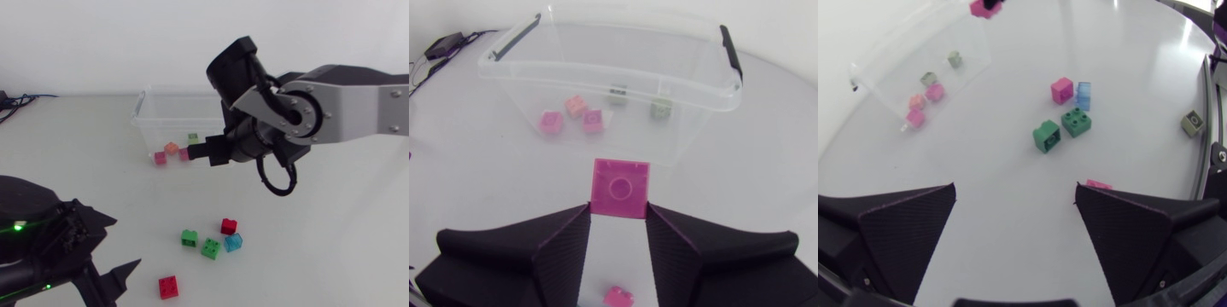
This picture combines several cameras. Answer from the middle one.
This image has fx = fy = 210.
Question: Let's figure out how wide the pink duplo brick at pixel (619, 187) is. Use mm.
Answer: roughly 29 millimetres

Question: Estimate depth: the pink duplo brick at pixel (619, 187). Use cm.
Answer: roughly 11.0 centimetres

